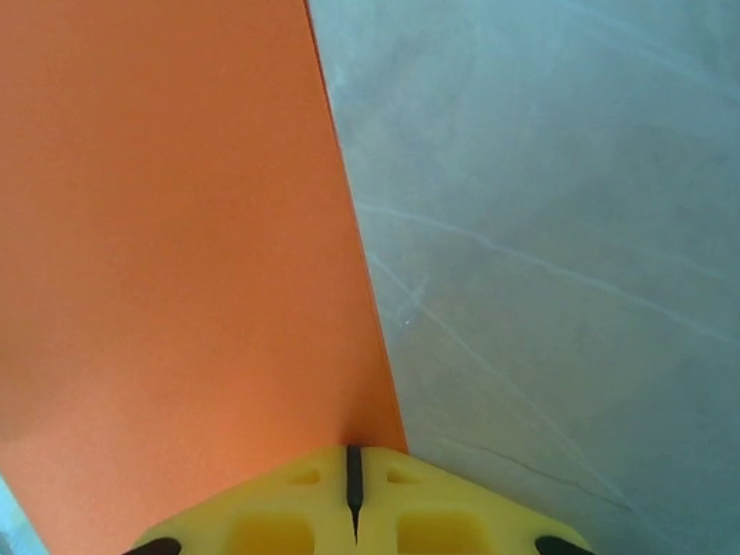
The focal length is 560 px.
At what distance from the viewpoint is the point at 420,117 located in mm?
62

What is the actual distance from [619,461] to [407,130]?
45 millimetres

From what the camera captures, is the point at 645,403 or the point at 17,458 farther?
the point at 17,458

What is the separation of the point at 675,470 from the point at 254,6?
71mm

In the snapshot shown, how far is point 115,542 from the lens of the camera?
0.114 m

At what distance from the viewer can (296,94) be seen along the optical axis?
2.67 inches

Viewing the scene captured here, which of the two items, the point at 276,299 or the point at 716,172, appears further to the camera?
the point at 276,299

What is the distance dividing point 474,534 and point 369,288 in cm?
3.4

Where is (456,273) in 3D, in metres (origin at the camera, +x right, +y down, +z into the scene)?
(0.010, 0.000, 0.068)

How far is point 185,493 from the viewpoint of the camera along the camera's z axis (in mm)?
104

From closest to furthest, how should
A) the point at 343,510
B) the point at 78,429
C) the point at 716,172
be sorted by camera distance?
the point at 716,172
the point at 343,510
the point at 78,429

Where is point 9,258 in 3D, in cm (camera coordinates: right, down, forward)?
(-6.1, -0.3, 9.1)

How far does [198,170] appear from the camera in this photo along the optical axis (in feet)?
0.247

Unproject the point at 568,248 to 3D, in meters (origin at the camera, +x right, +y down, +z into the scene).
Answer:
(0.020, -0.003, 0.058)

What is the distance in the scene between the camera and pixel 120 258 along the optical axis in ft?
0.279

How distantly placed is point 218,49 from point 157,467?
0.246 ft

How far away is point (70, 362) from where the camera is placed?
0.318 ft

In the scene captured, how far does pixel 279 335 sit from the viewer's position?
0.273 ft

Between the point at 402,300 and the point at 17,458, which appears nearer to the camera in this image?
the point at 402,300

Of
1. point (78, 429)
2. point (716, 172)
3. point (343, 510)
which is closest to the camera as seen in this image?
point (716, 172)

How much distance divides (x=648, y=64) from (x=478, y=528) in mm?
54

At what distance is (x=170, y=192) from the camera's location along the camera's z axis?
0.256 feet
